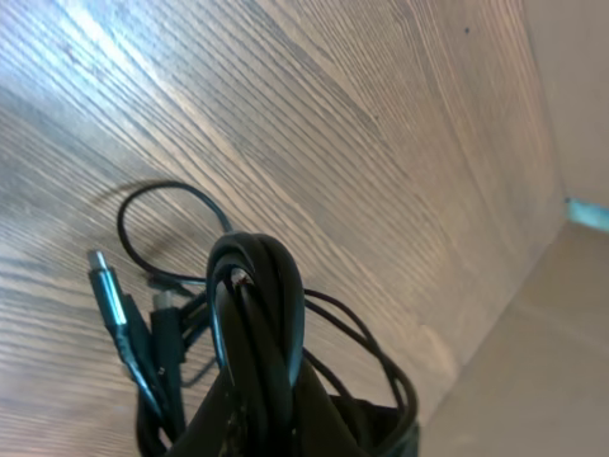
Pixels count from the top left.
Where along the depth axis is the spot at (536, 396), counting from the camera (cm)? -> 76.5 centimetres
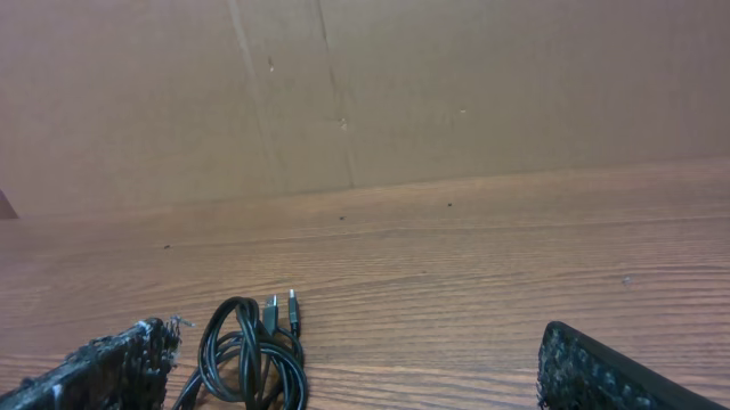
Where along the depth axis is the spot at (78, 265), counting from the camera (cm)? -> 58.1 centimetres
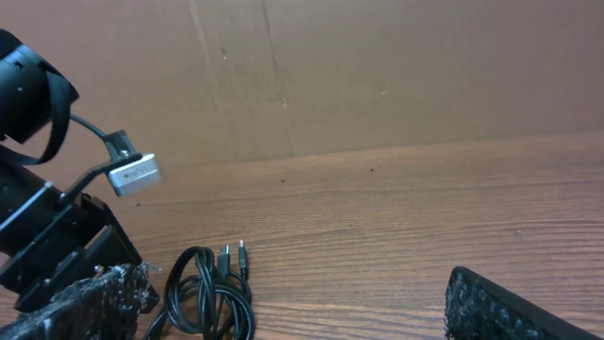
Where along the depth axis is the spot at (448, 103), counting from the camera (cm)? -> 55.7 centimetres
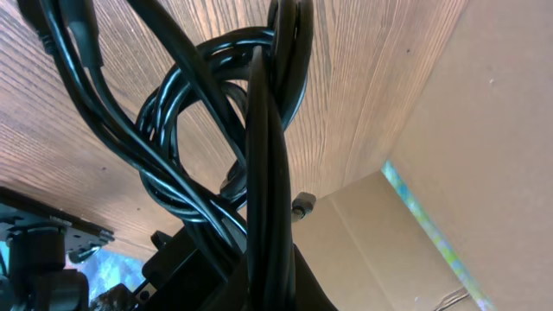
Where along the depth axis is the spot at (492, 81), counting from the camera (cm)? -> 48.6 centimetres
